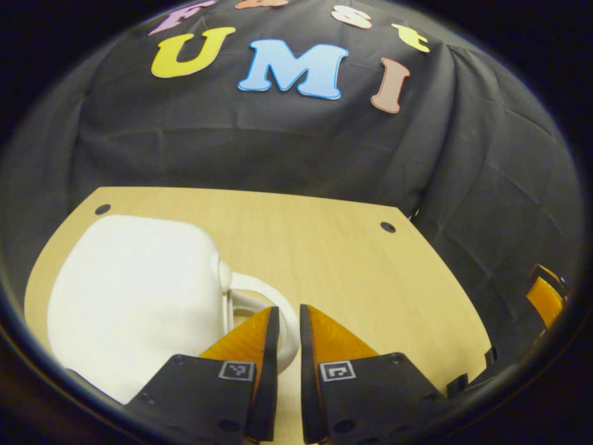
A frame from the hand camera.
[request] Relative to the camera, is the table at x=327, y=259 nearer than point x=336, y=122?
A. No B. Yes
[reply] B
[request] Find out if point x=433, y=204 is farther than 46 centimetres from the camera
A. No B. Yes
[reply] B
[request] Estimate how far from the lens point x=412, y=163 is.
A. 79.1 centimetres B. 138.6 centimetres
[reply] A
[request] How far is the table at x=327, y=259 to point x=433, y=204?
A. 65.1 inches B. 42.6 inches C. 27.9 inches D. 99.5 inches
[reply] C
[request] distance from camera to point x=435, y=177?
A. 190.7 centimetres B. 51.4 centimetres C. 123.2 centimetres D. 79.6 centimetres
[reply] D
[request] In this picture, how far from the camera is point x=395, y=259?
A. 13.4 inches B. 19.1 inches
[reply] B
